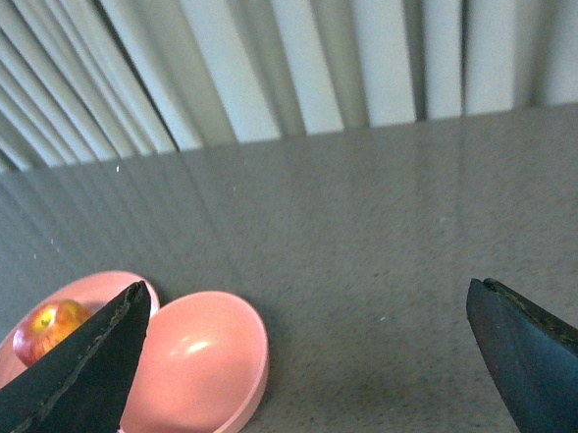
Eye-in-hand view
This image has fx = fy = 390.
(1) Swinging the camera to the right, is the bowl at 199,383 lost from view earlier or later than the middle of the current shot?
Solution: earlier
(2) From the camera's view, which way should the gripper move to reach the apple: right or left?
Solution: left
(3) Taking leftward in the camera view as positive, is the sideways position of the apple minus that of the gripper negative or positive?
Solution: positive
